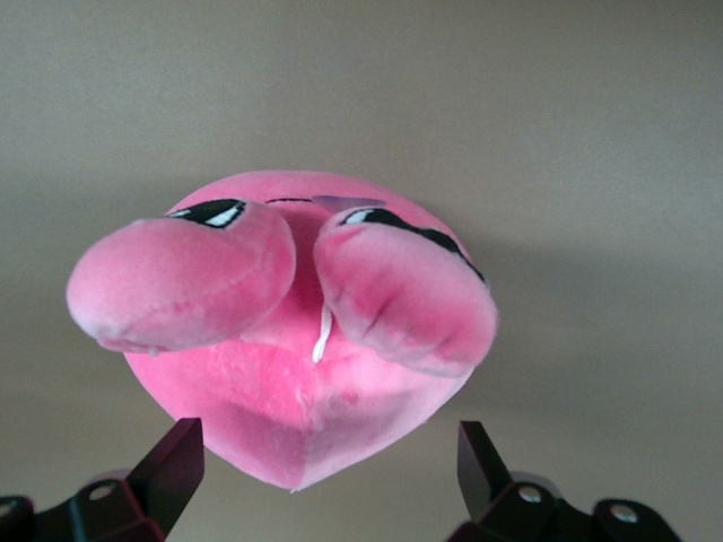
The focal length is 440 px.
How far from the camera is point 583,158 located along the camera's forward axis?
0.273 meters

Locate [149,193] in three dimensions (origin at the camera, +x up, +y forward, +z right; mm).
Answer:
(51, 277, -137)

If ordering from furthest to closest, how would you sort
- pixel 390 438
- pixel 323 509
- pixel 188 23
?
pixel 323 509, pixel 188 23, pixel 390 438

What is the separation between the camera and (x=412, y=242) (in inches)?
4.48

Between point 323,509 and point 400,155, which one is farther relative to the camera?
point 323,509

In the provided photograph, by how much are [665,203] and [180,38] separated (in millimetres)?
319

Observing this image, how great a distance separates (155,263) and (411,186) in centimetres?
20.3

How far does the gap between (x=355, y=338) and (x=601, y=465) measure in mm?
297

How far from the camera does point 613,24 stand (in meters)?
0.256

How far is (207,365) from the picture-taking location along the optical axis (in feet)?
0.509

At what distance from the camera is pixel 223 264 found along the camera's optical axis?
4.00 inches

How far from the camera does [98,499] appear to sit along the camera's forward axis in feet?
0.336

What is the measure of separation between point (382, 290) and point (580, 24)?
246 millimetres

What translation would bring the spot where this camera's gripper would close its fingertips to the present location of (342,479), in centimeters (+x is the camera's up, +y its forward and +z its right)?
(-9.3, 15.8, -0.5)

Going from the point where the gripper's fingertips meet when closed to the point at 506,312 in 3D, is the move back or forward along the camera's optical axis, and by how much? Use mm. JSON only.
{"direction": "forward", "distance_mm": 130}

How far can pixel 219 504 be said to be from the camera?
327mm

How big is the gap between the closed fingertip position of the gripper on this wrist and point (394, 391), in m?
0.028

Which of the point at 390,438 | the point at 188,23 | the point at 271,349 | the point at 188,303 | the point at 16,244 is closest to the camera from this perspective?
the point at 188,303

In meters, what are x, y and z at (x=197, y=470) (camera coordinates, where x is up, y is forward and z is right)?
(-0.067, 0.146, -0.056)

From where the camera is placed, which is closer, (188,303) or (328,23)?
(188,303)

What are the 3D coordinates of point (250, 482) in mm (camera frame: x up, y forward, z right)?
(-156, 322, -85)

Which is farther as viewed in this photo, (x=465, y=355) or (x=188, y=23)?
(x=188, y=23)

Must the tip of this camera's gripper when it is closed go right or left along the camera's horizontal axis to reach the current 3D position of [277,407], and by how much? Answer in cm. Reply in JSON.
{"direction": "left", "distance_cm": 1.9}

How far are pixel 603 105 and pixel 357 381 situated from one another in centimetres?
23.5

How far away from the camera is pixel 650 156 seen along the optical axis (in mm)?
272

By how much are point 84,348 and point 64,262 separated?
0.061 metres

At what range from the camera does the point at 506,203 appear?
0.279 m
